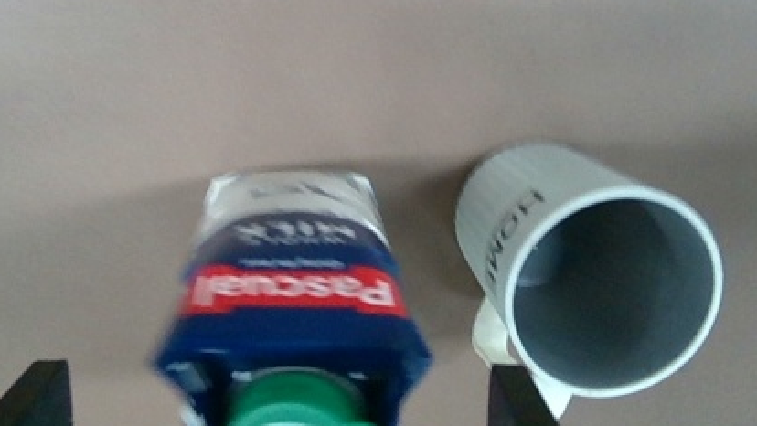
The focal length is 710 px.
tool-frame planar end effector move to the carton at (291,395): right 0.1 inches, up 0.2 inches
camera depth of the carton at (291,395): 6.2 inches
